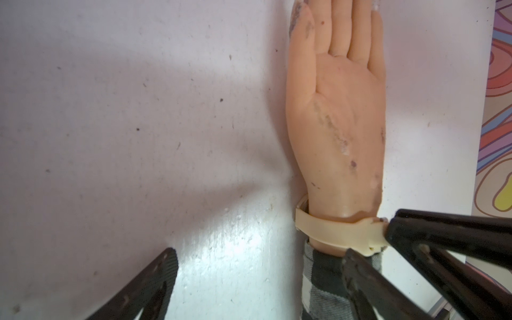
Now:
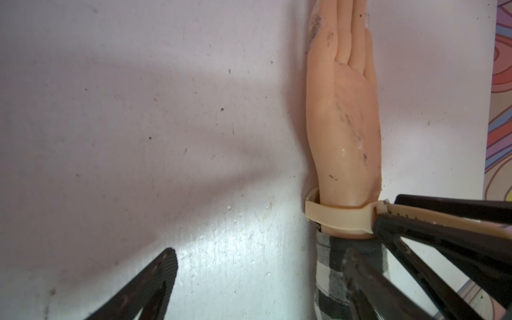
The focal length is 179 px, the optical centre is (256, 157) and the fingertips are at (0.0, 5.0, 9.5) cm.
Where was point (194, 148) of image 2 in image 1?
[188, 143]
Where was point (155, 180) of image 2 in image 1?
[143, 178]
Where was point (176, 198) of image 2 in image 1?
[167, 198]
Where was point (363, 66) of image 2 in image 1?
[367, 58]
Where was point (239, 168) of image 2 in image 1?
[239, 166]
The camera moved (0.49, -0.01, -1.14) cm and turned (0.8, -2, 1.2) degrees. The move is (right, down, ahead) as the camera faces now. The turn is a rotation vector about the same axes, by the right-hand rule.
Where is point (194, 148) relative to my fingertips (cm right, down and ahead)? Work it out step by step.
Match in image 1: (188, 143)
Lens distortion: small
Without the rotation = (188, 143) rotated by (-0.8, 2, -1.2) degrees = (195, 147)
Parallax in x = 195 - 194 = 1 px, too small to triangulate
Estimated depth ≈ 11.1 cm
Right of the camera = (x - centre x) × depth / focal length = (194 - 256) × 11.1 / 179 = -3.8 cm
Down from the camera = (y - centre y) × depth / focal length = (148 - 157) × 11.1 / 179 = -0.6 cm
From the fingertips = (right, down, depth) - fingertips = (-3.8, -0.6, 11.1) - (0.0, 5.0, 9.5) = (-3.8, -5.6, 1.6) cm
Would the fingertips close on that exact spot? no
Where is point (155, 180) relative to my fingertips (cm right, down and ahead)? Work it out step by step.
Match in image 1: (143, 178)
Lens distortion: small
Without the rotation = (143, 178) rotated by (-0.8, 2, -1.2) degrees = (152, 182)
Parallax in x = 152 - 155 = -3 px, too small to triangulate
Estimated depth ≈ 10.3 cm
Right of the camera = (x - centre x) × depth / focal length = (155 - 256) × 10.3 / 179 = -5.8 cm
Down from the camera = (y - centre y) × depth / focal length = (180 - 157) × 10.3 / 179 = 1.3 cm
From the fingertips = (right, down, depth) - fingertips = (-5.8, 1.3, 10.3) - (0.0, 5.0, 9.5) = (-5.8, -3.7, 0.8) cm
Would the fingertips close on that exact spot? no
